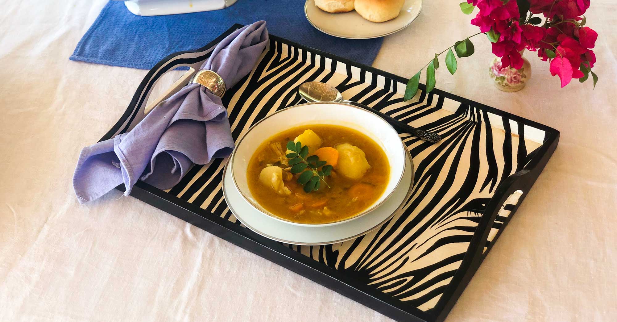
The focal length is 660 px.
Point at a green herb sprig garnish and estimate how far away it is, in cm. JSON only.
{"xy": [308, 163], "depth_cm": 72.4}
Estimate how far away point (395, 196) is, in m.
0.711
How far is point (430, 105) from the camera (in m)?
0.851
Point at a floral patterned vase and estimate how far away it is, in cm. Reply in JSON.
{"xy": [509, 75], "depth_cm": 87.4}
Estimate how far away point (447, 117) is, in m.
0.833
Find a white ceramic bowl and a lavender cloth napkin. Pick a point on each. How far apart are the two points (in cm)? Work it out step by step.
White ceramic bowl: at (319, 118), depth ≈ 79.9 cm
Lavender cloth napkin: at (172, 128), depth ≈ 79.5 cm
Offset in the image plane ≈ 17.6 cm
Depth offset = 79.9 - 79.5 = 0.4 cm
Straight-line distance = √(offset in the image plane² + depth offset²) = √(17.6² + 0.4²) = 17.6 cm
